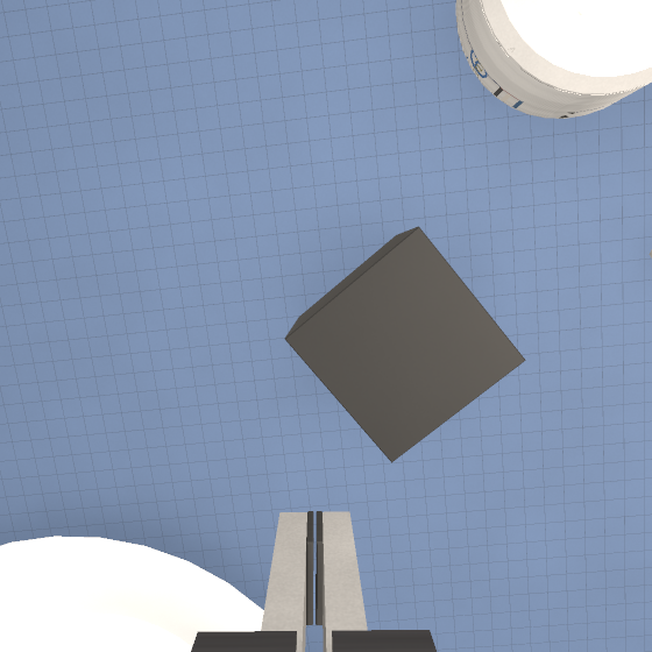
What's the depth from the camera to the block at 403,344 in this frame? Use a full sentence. The range from the camera to the block at 403,344 is 14.1 cm.
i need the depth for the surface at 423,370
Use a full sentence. The surface at 423,370 lies at roughly 14.3 cm from the camera.
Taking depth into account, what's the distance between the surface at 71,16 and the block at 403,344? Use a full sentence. In the real scene, the surface at 71,16 and the block at 403,344 are separated by 18.7 cm, point to point.
